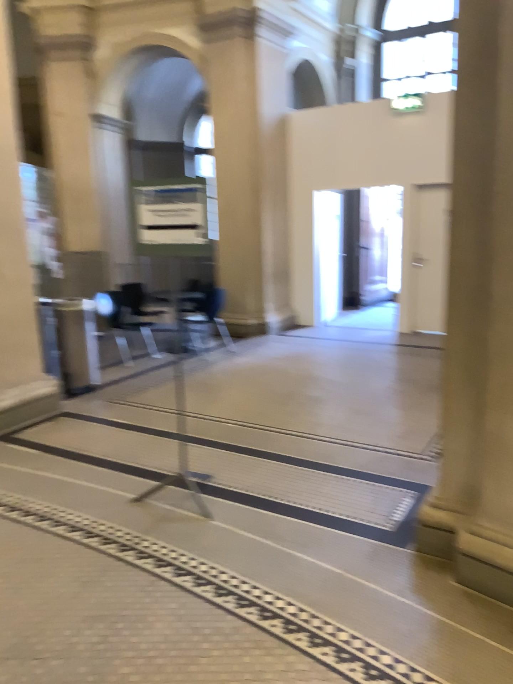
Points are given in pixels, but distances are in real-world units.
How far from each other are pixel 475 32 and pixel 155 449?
3145 mm

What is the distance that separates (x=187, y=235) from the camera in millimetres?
3062

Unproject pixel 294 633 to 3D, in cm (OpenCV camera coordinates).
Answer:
(15, 115, 220)

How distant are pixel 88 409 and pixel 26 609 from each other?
2.64 meters

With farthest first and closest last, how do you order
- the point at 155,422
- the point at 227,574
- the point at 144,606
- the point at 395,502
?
the point at 155,422 > the point at 395,502 > the point at 227,574 > the point at 144,606

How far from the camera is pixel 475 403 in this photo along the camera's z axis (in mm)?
2557

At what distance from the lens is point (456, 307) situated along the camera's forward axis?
98.9 inches

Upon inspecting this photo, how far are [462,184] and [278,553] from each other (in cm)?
188

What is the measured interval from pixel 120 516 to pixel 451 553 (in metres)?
1.72

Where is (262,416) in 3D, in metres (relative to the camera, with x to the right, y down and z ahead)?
(0.05, 0.67, 4.68)

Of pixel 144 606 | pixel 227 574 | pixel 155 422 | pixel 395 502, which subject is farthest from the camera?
pixel 155 422

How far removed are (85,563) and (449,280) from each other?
212 cm

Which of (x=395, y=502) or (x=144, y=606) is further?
(x=395, y=502)

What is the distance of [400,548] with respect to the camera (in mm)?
2764

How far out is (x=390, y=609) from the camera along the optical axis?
231 cm

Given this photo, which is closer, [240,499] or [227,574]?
[227,574]

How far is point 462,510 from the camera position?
2.66m

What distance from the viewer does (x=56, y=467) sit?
12.5ft

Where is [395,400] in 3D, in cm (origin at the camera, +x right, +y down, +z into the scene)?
(119, 56, 485)

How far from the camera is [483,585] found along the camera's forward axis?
2.38 metres

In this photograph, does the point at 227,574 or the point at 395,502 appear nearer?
the point at 227,574

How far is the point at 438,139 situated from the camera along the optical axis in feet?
8.05

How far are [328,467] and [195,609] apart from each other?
1.53m
